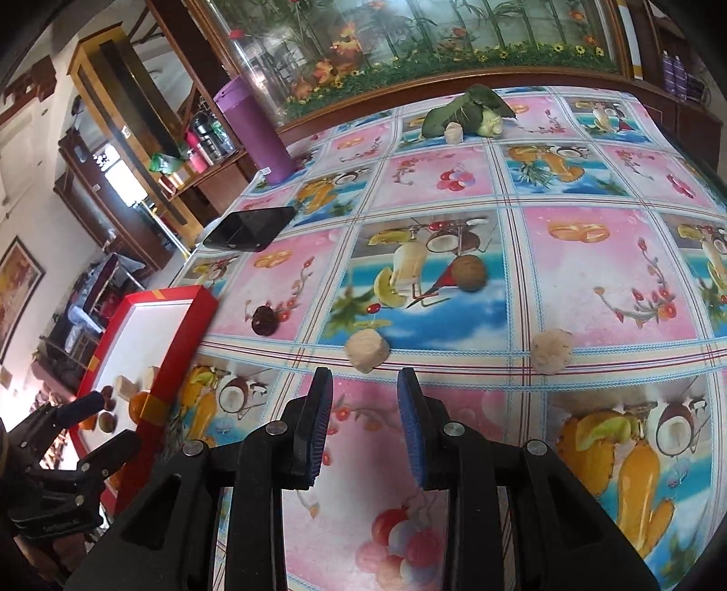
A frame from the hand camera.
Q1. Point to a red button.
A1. There isn't a red button in this view.

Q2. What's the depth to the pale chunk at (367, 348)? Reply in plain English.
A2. Along the camera's viewing axis, the pale chunk at (367, 348) is 0.155 metres out.

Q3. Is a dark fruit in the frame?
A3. yes

